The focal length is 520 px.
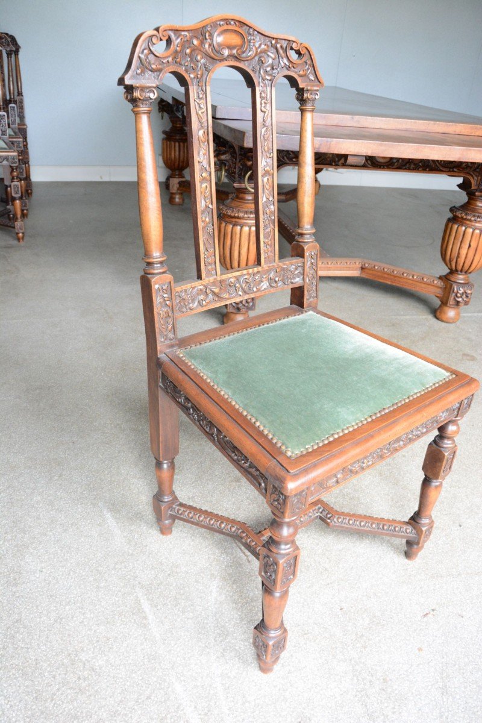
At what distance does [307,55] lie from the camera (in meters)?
1.14

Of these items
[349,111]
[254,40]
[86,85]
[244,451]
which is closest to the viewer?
[244,451]

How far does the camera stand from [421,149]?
1.90 metres

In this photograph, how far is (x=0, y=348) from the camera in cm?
206

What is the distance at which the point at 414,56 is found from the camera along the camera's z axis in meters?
5.00

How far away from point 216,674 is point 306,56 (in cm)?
129

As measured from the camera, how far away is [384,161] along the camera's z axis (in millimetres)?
2055

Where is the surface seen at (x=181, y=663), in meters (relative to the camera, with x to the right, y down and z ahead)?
(-0.12, 0.59, 1.03)

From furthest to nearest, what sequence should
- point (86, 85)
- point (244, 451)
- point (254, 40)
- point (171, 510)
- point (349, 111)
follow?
point (86, 85) → point (349, 111) → point (171, 510) → point (254, 40) → point (244, 451)

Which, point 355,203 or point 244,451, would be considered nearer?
point 244,451

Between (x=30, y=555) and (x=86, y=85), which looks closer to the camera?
(x=30, y=555)

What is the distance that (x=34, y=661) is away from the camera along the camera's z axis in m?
1.01

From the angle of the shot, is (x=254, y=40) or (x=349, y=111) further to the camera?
(x=349, y=111)

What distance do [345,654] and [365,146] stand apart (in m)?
1.59

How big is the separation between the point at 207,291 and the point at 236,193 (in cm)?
105

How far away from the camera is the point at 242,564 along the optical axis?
4.09ft

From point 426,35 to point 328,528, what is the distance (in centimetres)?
525

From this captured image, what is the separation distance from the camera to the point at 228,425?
2.95 ft

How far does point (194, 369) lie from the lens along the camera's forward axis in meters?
1.04

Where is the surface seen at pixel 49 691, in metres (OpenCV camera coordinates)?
(-0.35, 0.61, 0.96)

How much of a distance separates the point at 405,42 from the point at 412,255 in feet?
9.26

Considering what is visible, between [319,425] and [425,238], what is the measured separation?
326cm

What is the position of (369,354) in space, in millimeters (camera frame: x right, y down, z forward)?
(274, -15, 1116)
